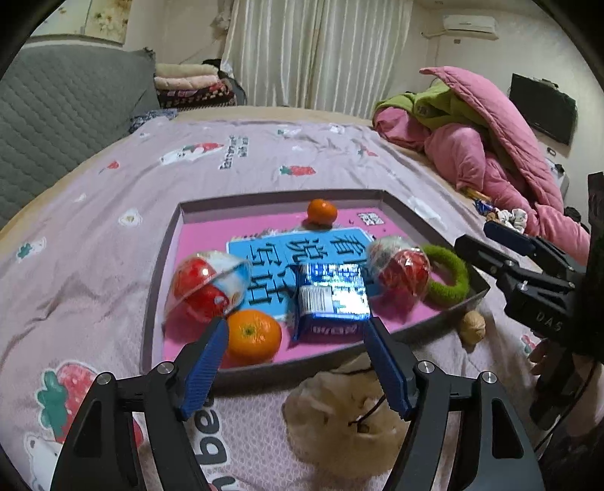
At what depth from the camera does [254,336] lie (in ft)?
0.433

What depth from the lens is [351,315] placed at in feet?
0.522

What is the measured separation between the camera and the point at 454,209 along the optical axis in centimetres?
39.5

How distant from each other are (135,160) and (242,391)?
1.837ft

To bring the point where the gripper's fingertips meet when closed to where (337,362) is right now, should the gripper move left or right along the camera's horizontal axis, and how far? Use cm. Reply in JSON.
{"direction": "right", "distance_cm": 2.5}

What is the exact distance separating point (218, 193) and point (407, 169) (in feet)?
1.553

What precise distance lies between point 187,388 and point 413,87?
11.899 feet

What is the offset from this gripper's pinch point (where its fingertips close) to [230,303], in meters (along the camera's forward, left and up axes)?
(0.026, 0.047, 0.004)

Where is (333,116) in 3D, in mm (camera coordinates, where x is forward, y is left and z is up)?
(1210, -210, 864)

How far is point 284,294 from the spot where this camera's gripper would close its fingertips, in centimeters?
7.0

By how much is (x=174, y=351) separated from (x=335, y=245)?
0.194 m

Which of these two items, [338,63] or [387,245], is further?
[338,63]

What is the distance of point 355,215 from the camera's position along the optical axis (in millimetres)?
320

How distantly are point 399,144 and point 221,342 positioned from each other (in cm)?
98.2

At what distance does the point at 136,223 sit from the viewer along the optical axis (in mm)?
254

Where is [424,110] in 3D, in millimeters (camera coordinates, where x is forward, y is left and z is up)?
(682, -500, 589)

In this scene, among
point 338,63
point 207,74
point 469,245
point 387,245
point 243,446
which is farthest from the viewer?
point 338,63

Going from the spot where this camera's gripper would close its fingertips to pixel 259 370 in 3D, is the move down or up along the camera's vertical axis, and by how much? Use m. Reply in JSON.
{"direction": "down", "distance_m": 0.028}

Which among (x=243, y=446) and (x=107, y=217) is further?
(x=107, y=217)

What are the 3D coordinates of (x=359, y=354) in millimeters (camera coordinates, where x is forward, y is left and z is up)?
(141, -40, -63)

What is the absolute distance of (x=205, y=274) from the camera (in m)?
0.145

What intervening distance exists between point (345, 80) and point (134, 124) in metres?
2.366

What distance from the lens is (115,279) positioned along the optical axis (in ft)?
0.628

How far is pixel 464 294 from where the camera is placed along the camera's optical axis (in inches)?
7.10

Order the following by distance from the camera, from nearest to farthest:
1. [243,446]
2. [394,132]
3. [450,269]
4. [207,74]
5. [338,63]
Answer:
[243,446] < [450,269] < [394,132] < [207,74] < [338,63]

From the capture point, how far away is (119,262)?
207 millimetres

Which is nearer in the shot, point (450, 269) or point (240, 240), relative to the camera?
point (450, 269)
